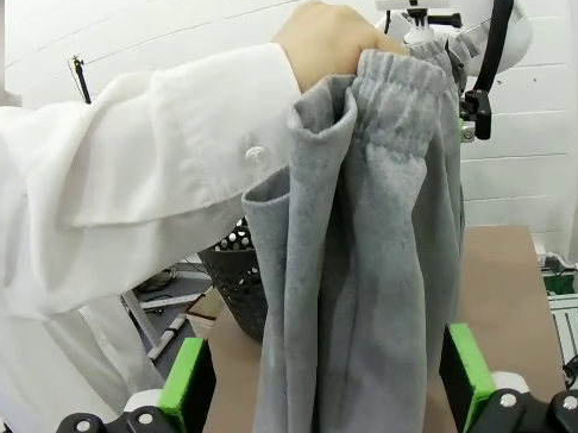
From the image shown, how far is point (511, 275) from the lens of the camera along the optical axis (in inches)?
27.70

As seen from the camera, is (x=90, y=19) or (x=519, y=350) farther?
(x=90, y=19)

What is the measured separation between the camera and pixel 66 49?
206.9 cm

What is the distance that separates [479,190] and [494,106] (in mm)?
385

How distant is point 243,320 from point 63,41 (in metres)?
2.144

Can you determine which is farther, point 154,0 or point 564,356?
point 154,0

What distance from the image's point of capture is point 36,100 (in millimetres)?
2313

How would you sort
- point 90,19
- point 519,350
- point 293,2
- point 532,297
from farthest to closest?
point 90,19
point 293,2
point 532,297
point 519,350

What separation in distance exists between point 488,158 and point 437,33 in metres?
1.449

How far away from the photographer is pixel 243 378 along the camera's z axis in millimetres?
633

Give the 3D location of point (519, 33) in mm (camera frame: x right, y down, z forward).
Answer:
(277, -215, 431)

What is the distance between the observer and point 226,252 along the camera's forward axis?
0.595m

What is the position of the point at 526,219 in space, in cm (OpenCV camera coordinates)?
(107.5, 2.2, 174.8)

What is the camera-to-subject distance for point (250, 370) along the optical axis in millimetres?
648

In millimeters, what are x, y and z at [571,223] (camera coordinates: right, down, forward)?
(1269, 41, 1644)

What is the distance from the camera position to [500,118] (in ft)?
5.238

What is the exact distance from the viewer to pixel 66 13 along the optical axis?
1950 mm

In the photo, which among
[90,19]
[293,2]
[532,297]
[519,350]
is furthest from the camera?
[90,19]

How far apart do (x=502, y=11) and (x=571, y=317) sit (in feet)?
2.130

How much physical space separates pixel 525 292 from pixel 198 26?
173.7 cm

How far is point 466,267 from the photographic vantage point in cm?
76.0

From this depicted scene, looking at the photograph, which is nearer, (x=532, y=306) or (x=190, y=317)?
(x=532, y=306)

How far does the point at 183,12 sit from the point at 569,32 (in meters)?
1.673
